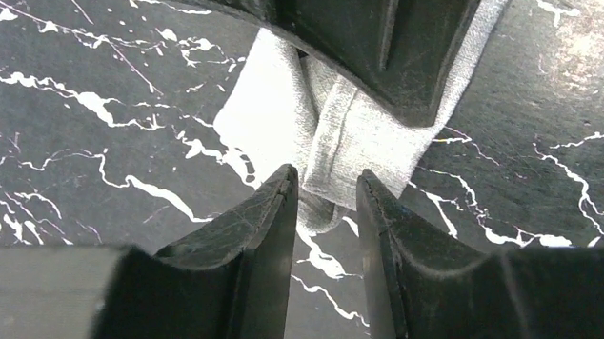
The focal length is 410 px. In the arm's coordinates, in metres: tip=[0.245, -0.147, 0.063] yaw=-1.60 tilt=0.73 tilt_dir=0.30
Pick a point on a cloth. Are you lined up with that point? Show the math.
Cloth: at (298, 118)
Going straight down, the gripper lands at: (348, 148)
Gap right in the picture ~ -0.022 m
Gap up in the picture ~ 0.012 m
Picture right, in the arm's axes = (cos(yaw), sin(yaw)) = (cos(-1.60), sin(-1.60)) = (-0.029, -1.000)
Picture up, in the arm's axes = (-sin(yaw), cos(yaw)) = (1.000, -0.029)
Move = gap right * picture right + gap up * picture up = -0.022 * (-0.029, -1.000) + 0.012 * (1.000, -0.029) = (0.013, 0.022) m
Target = tip + move = (0.245, -0.147) + (0.013, 0.022) = (0.258, -0.125) m
Distance to move = sqrt(0.013**2 + 0.022**2) = 0.026 m
Lined up (within 0.02 m)? 0.026 >= 0.02, so no
